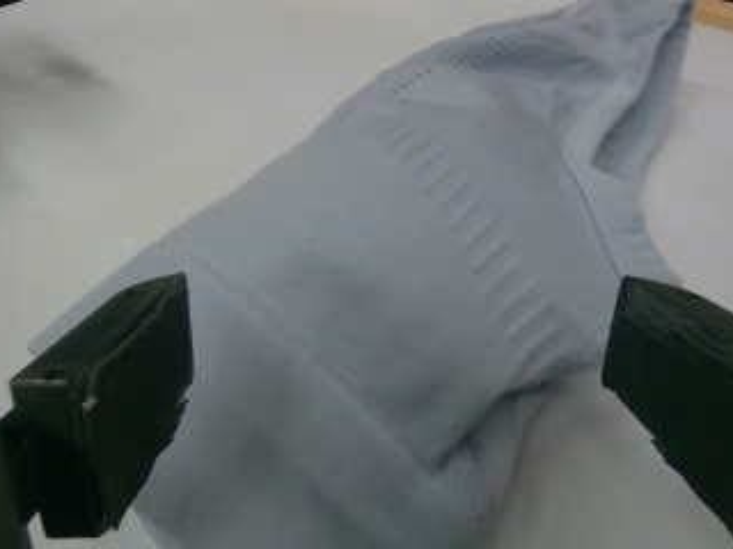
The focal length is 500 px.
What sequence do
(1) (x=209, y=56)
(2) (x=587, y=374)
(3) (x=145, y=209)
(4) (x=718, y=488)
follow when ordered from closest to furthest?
(4) (x=718, y=488) → (2) (x=587, y=374) → (3) (x=145, y=209) → (1) (x=209, y=56)

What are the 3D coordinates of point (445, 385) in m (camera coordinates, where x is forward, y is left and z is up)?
(0.135, -0.021, -0.030)

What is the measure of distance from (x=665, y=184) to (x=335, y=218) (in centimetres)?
17.1

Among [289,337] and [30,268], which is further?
[30,268]

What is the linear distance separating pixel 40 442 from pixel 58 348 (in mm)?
12

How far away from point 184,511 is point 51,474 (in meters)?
0.069

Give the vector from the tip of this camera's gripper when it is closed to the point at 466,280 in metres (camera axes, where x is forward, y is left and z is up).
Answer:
(0.026, -0.023, 0.007)

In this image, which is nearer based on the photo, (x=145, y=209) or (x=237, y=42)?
(x=145, y=209)

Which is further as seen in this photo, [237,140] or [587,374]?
[237,140]

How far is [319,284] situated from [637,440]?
0.110m

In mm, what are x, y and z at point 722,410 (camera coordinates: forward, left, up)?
(70, -49, -19)

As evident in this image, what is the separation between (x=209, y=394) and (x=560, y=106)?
200 mm

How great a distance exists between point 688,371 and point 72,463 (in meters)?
0.087

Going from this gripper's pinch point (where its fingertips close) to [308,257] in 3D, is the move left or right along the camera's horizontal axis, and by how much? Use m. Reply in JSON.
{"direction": "left", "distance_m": 0.021}

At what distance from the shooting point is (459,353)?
0.442ft

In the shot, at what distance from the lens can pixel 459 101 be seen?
0.191 m

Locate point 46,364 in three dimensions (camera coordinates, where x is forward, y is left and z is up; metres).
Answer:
(0.063, 0.042, -0.012)

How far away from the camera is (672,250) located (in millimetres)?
205

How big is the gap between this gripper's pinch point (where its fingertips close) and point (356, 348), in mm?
24

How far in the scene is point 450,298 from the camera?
13.7 centimetres

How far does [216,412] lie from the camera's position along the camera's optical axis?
12.3 cm

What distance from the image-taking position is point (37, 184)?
26.3cm

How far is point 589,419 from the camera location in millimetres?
161

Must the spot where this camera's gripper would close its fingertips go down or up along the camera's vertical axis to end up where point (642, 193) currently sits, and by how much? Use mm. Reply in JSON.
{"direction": "up", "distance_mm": 45}

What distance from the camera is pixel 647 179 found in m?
0.235

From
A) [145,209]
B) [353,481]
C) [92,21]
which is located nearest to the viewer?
[353,481]

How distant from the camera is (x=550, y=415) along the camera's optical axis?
16.2cm
